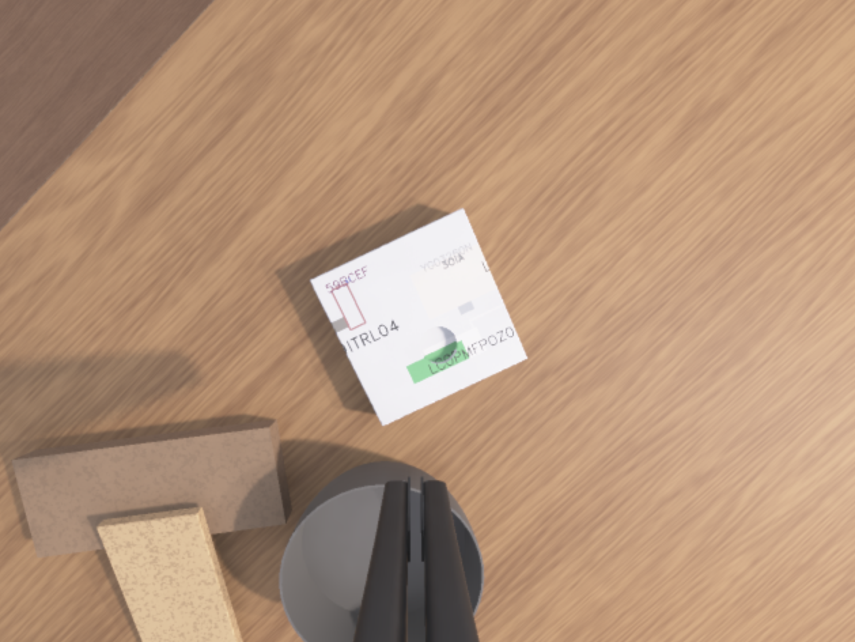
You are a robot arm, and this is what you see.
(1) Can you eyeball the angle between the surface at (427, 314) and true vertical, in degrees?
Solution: 90 degrees
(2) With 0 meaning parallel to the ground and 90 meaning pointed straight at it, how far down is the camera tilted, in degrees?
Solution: 84 degrees
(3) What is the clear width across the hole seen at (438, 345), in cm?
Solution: 2 cm
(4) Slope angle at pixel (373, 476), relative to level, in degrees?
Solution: 87 degrees
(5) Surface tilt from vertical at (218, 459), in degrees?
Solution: 90 degrees
